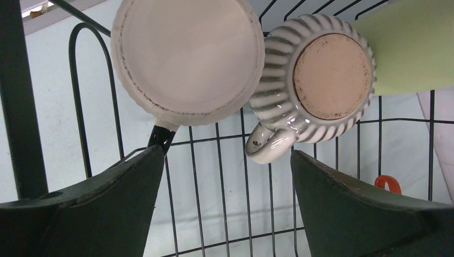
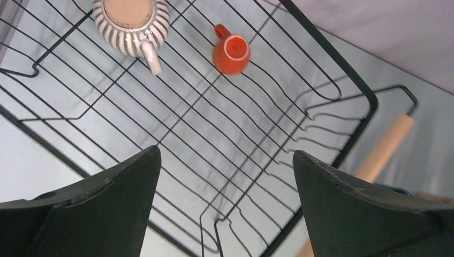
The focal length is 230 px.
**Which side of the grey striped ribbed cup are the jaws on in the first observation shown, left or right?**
left

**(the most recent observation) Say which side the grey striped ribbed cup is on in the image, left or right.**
left

